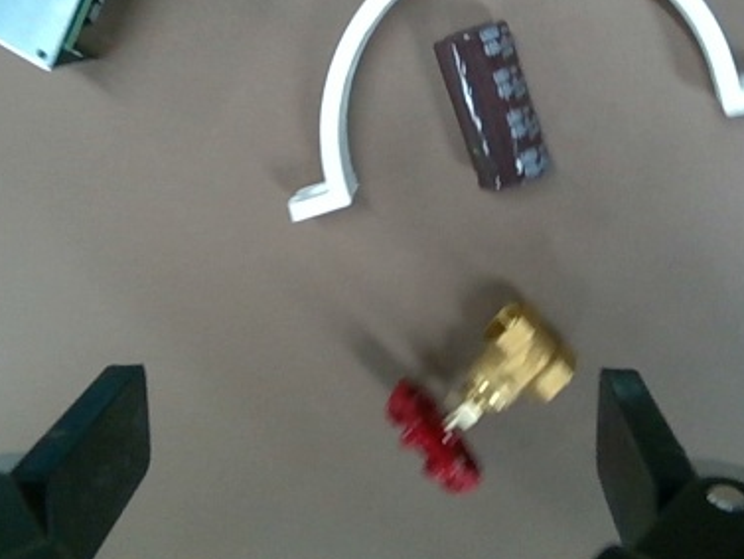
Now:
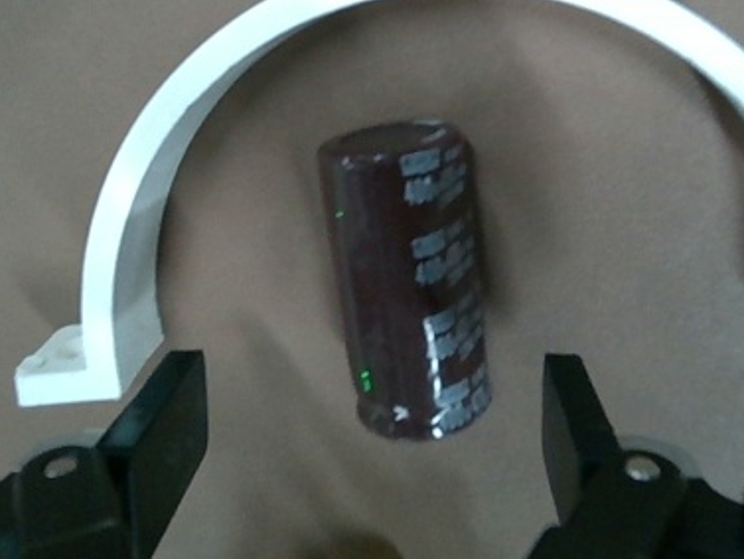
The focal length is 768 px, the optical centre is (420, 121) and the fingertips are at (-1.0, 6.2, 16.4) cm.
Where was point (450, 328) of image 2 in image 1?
[521, 120]
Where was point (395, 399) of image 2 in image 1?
[499, 163]
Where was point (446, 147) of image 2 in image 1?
[500, 26]
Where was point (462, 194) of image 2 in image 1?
[513, 54]
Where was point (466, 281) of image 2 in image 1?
[524, 98]
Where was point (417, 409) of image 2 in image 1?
[510, 168]
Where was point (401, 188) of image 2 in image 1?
[482, 48]
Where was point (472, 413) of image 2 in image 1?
[541, 169]
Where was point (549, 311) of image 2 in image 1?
[571, 116]
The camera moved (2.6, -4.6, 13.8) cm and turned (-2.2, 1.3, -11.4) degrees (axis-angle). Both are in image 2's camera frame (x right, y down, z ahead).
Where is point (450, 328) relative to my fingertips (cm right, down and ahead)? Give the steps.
Match in image 1: (521, 120)
Lens distortion: small
Without the rotation = (521, 120) rotated by (2.2, -1.3, 11.4) degrees = (505, 109)
Disparity in y = 109 − 328 = -219 px
Pixels from centre = 109 − 121 = -12 px
Depth = (focal length × move down − pixels from centre × move ahead) ÷ disparity = (768 × (-4.6) − (-12) × 13.8) ÷ (-219) = (-3532.8 − (-165.6)) ÷ (-219) = -3367.2 ÷ (-219) = 15.4 cm
Right of the camera = (x − centre x) × depth ÷ focal length = (450 − 420) × 15.4 ÷ 768 = 0.6 cm
Down from the camera = (y − centre y) × depth ÷ focal length = (328 − 121) × 15.4 ÷ 768 = 4.2 cm
Offset = (right, down, depth) − fingertips = (0.6, 4.2, 15.4) − (-1.0, 6.2, 16.4) = (1.6, -2.0, -1.0) cm
Between the fingers? no
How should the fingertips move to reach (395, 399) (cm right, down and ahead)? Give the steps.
Match in image 1: (499, 163)
Lens distortion: small
Without the rotation = (499, 163) rotated by (2.2, -1.3, 11.4) degrees = (475, 147)
Disparity in y = 147 − 399 = -252 px
Pixels from centre = 147 − 121 = 26 px
Depth = (focal length × move down − pixels from centre × move ahead) ÷ disparity = (768 × (-4.6) − 26 × 13.8) ÷ (-252) = (-3532.8 − 358.8) ÷ (-252) = -3891.6 ÷ (-252) = 15.4 cm
Right of the camera = (x − centre x) × depth ÷ focal length = (395 − 420) × 15.4 ÷ 768 = -0.5 cm
Down from the camera = (y − centre y) × depth ÷ focal length = (399 − 121) × 15.4 ÷ 768 = 5.6 cm
Offset = (right, down, depth) − fingertips = (-0.5, 5.6, 15.4) − (-1.0, 6.2, 16.4) = (0.5, -0.6, -1.0) cm
Between the fingers? yes
